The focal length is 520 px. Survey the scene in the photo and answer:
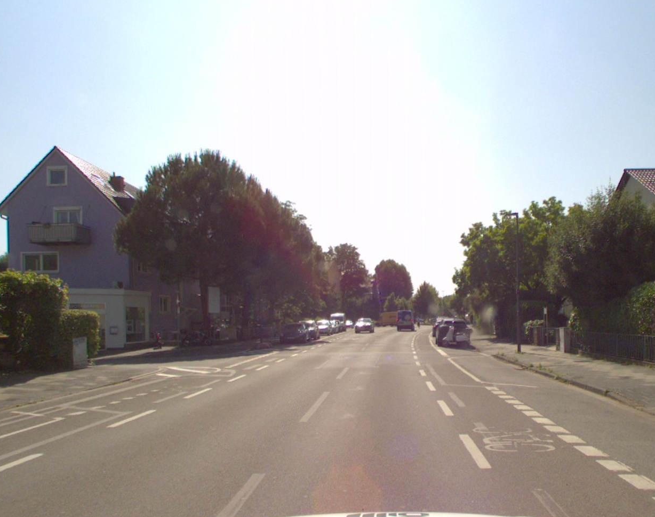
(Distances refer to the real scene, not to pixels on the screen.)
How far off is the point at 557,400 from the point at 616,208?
41.1 ft

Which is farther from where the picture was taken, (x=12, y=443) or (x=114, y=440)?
(x=114, y=440)

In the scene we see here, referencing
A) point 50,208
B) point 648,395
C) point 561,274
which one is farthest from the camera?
point 50,208

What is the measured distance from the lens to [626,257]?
17.4 m

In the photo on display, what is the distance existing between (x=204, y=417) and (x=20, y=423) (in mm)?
4753

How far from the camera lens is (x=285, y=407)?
8.76 meters

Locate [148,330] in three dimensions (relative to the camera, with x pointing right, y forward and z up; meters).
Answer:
(-12.39, 37.44, -5.10)

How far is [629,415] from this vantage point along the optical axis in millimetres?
7478

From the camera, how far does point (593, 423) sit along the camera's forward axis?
6815 millimetres

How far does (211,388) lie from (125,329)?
22542mm

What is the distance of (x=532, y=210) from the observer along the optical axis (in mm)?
34199

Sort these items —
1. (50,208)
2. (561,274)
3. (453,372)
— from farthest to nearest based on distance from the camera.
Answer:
(50,208) → (561,274) → (453,372)

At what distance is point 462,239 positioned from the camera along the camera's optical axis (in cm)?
3870

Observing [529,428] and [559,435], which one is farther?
[529,428]

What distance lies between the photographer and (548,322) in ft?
84.1

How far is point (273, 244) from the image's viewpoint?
121ft

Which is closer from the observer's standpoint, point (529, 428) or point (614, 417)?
point (529, 428)

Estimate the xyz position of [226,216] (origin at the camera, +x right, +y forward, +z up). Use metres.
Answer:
(-5.92, 32.47, 2.35)

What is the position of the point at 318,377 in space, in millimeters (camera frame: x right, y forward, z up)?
(-202, 13176, -3046)

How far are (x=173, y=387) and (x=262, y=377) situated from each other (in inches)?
93.6

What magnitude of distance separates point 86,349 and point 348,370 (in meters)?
9.94

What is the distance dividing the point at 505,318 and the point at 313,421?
95.0 ft

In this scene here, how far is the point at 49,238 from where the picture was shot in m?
34.2
